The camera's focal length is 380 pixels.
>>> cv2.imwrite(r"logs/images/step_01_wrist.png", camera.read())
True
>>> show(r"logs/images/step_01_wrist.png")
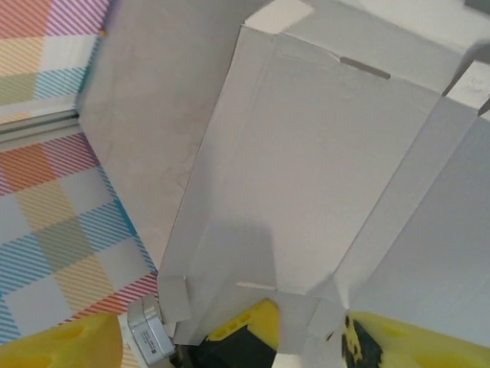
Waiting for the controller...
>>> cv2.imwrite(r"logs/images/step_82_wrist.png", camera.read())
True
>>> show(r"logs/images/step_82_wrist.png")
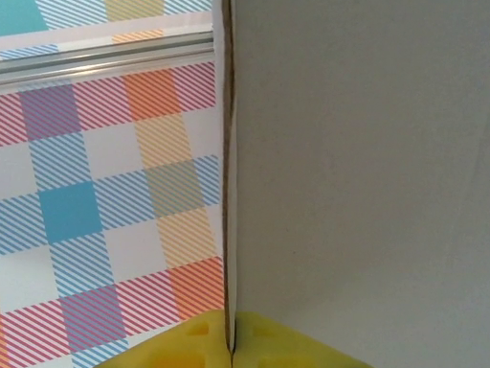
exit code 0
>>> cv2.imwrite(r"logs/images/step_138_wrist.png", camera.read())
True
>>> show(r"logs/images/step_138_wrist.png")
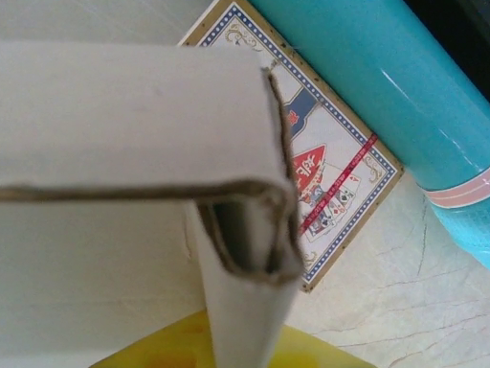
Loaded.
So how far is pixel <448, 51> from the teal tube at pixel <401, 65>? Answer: distance from pixel <448, 51> to the teal tube at pixel <401, 65> is roughly 2.4 centimetres
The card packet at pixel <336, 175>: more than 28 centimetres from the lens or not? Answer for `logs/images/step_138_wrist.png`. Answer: No
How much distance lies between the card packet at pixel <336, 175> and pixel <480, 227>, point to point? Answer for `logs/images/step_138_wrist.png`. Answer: In the real scene, the card packet at pixel <336, 175> and pixel <480, 227> are separated by 5.6 centimetres, point to point.
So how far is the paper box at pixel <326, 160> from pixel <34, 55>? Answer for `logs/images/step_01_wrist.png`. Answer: A string stretched from the paper box at pixel <326, 160> to pixel <34, 55> would measure 53.6 centimetres.
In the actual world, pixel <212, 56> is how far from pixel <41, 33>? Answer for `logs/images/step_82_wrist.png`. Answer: Going straight from pixel <212, 56> to pixel <41, 33> covers 28.7 centimetres.
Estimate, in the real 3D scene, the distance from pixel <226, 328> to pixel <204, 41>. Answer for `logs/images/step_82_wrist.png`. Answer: A string stretched from pixel <226, 328> to pixel <204, 41> would measure 67.1 centimetres.
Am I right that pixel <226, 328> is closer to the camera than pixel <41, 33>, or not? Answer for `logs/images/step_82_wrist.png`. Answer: Yes
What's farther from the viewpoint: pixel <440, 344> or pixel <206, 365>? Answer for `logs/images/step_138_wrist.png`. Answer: When pixel <440, 344> and pixel <206, 365> are compared by camera distance, the farther is pixel <440, 344>.
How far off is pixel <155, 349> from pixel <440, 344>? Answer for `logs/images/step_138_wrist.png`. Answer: The direct distance between pixel <440, 344> and pixel <155, 349> works out to 16.3 centimetres.
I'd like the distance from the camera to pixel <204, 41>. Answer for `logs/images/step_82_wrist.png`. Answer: Pixel <204, 41> is at a depth of 68.1 centimetres.
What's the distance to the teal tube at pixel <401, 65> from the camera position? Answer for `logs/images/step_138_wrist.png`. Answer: The teal tube at pixel <401, 65> has a depth from the camera of 11.7 centimetres.
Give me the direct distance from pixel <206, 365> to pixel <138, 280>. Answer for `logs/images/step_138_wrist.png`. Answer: The estimated distance from pixel <138, 280> to pixel <206, 365> is 7.4 centimetres.
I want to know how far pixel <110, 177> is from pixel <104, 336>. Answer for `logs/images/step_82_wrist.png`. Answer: Measured point to point, pixel <110, 177> and pixel <104, 336> are 25.9 centimetres apart.
